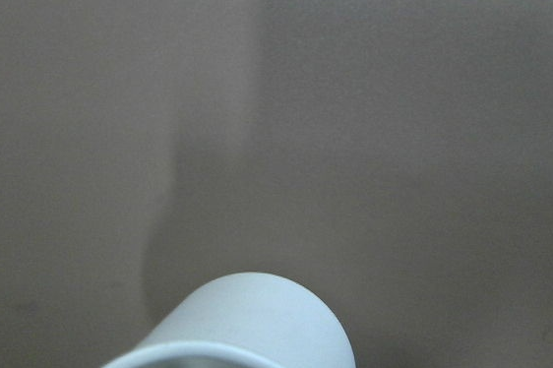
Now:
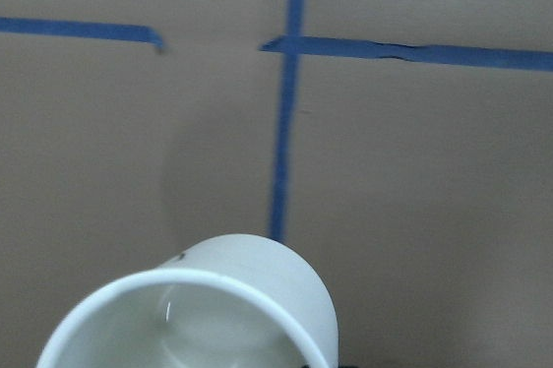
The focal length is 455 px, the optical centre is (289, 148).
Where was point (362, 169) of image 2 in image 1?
[5, 92]
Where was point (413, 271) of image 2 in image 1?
[60, 203]
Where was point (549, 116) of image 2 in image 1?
[189, 24]
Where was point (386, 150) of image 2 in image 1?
[28, 69]
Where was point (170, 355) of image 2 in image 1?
out of view
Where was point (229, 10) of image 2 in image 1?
out of view
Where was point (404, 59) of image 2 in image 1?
out of view
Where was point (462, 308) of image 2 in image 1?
[110, 241]
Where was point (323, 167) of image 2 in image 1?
out of view
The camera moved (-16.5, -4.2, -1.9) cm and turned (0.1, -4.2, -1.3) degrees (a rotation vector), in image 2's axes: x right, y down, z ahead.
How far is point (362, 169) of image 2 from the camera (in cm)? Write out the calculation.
Match in image 1: (5, 92)
Lens distortion: small
Corrected for the turn = (5, 92) rotated by (-0.1, 4.2, 1.3) degrees = (51, 89)
Parallax in x = 51 - 362 = -311 px
Pixels from centre = 51 - 289 = -238 px
Depth = (focal length × move right - pixels from centre × move ahead) / parallax = (455 × (-16.5) - (-238) × (-1.9)) / (-311) = (-7507.5 - 452.2) / (-311) = -7959.7 / (-311) = 25.6 cm
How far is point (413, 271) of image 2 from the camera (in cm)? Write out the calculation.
Match in image 1: (60, 203)
Lens distortion: small
Corrected for the turn = (60, 203) rotated by (-0.1, 4.2, 1.3) degrees = (99, 197)
Parallax in x = 99 - 413 = -314 px
Pixels from centre = 99 - 289 = -190 px
Depth = (focal length × move right - pixels from centre × move ahead) / parallax = (455 × (-16.5) - (-190) × (-1.9)) / (-314) = (-7507.5 - 361) / (-314) = -7868.5 / (-314) = 25.1 cm
